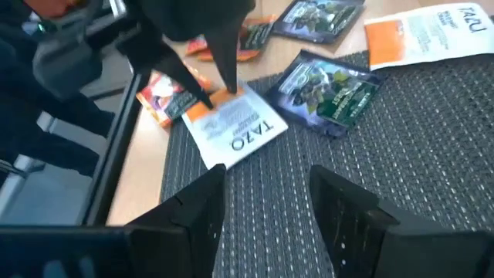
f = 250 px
What distance is the white Tazo sachet at pixel (x=235, y=130) from the robot's fingertips?
[A] 17.8 cm
[B] 10.6 cm
=> B
